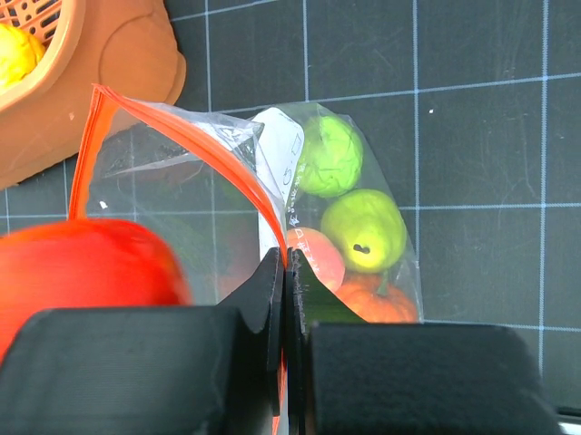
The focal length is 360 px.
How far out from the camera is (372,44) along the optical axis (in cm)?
33.6

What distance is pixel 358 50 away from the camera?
34.0 cm

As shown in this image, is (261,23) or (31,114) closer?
(31,114)

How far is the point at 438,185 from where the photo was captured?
0.327 metres

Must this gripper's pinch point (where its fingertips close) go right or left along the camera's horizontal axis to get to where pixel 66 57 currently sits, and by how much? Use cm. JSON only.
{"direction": "left", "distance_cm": 14.8}

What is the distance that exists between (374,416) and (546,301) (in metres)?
0.357

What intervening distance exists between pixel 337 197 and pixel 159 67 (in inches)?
8.27

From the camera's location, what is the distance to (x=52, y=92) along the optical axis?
0.850ft

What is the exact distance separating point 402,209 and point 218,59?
0.250 m

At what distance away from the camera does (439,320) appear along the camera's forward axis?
334mm

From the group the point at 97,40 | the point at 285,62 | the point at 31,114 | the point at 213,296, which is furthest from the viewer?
the point at 213,296

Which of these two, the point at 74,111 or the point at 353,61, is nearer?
the point at 74,111

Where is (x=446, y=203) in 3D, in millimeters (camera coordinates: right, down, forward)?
(142, -13, 326)

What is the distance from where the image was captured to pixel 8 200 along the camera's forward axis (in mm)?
475

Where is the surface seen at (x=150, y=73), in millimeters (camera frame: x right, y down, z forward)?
(-132, -134, 329)

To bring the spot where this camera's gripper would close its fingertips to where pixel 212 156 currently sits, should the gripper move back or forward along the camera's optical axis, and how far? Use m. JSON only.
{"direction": "back", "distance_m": 0.020}

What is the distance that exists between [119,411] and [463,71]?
0.364 m

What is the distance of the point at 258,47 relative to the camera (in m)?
0.368

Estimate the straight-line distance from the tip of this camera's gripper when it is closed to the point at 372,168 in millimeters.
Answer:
218

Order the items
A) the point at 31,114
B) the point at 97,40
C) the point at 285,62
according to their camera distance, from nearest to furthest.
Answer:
the point at 97,40 → the point at 31,114 → the point at 285,62

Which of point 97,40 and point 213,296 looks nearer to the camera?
point 97,40

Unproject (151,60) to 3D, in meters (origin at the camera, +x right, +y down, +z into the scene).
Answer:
(-0.129, -0.144, 0.323)

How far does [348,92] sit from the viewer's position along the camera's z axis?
1.132 feet

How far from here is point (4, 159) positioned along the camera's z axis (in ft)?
1.159

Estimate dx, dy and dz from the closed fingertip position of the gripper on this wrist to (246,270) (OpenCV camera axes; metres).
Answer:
(-0.047, 0.040, 0.237)

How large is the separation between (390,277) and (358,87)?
185 millimetres

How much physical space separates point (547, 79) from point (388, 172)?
5.98 inches
